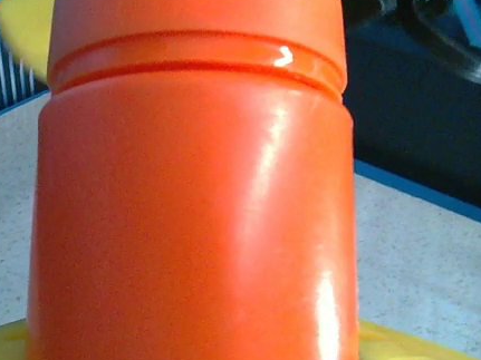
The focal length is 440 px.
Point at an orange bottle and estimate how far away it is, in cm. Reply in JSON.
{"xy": [194, 282], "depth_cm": 5.1}
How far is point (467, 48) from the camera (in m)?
0.536
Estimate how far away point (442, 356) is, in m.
0.066
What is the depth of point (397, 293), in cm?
45.5
